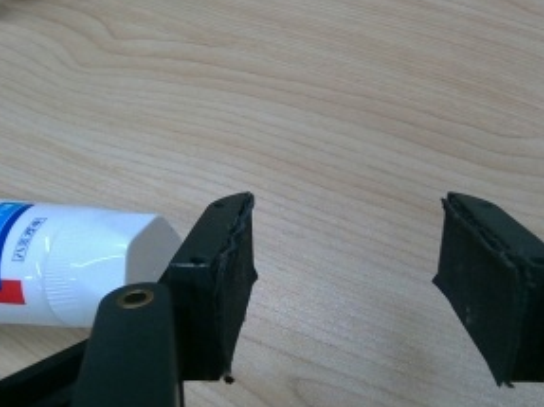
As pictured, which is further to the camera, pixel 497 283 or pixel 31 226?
pixel 31 226

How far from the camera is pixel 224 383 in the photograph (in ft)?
0.453

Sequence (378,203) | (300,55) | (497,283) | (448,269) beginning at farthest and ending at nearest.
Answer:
(300,55)
(378,203)
(448,269)
(497,283)

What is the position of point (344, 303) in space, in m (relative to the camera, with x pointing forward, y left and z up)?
(0.145, -0.026, -0.036)

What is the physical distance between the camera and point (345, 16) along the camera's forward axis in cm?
22.3

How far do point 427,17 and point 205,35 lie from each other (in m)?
0.122

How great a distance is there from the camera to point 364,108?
0.616 ft

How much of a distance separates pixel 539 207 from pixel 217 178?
131mm

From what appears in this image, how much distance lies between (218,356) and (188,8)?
0.224 metres

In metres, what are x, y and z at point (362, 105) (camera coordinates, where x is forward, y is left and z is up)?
(0.189, -0.043, 0.046)

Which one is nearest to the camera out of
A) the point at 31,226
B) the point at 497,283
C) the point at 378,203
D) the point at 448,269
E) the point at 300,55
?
the point at 497,283

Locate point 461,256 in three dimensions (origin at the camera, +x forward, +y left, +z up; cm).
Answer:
(8.7, -4.2, -1.2)

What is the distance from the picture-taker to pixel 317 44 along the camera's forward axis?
8.44 inches

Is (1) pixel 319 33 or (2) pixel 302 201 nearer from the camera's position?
(2) pixel 302 201

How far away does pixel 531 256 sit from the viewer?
6.6 cm

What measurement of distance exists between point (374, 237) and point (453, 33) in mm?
127

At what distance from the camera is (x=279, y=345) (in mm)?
141

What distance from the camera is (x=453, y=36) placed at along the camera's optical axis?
0.670 feet

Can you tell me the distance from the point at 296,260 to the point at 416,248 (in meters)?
0.045

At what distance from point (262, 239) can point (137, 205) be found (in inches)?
2.23

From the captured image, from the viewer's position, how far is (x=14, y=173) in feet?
0.649

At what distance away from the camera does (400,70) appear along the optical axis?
0.197m

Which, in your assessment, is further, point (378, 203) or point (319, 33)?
point (319, 33)
